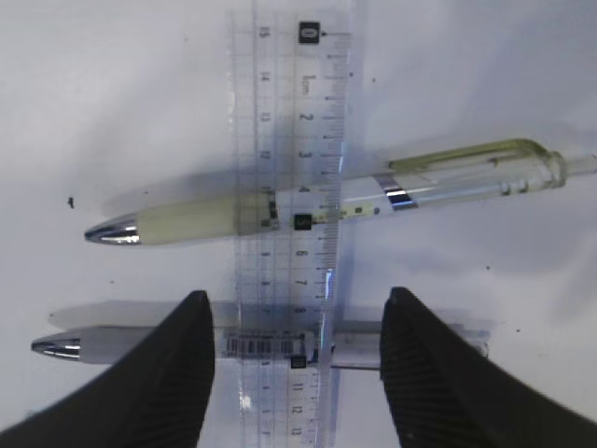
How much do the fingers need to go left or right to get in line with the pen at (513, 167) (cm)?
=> 6.3 cm to the right
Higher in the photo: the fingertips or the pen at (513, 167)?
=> the pen at (513, 167)
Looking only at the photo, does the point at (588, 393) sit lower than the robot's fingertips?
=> yes
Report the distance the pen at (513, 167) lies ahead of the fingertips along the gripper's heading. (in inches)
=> ~0.9 in
